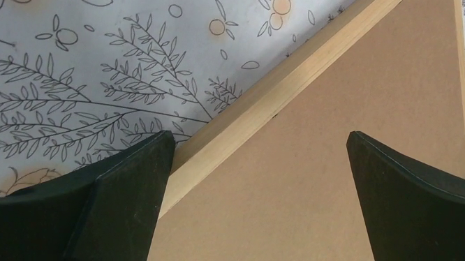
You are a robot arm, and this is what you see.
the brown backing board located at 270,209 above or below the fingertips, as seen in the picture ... below
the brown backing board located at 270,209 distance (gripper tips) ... 7 cm
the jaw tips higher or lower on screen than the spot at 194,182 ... higher
